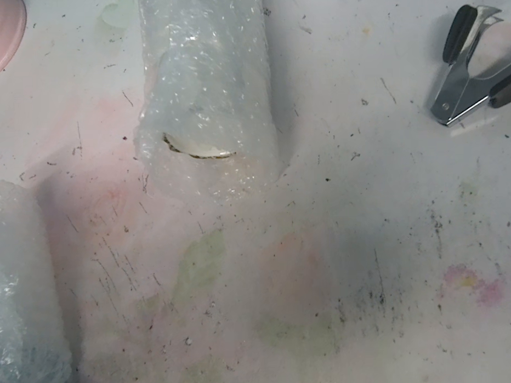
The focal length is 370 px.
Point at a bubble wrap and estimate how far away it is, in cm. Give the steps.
Pixel: (205, 138)
Endpoints: (143, 41), (265, 41)
Apparent size = 265 − 143 = 122 px
Actual size ≈ 6.7 cm
Depth = focal length × actual size ÷ apparent size = 370 × 6.7 ÷ 122 = 20.3 cm
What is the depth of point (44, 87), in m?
0.320
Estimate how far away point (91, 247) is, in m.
0.264
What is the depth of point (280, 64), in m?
0.251
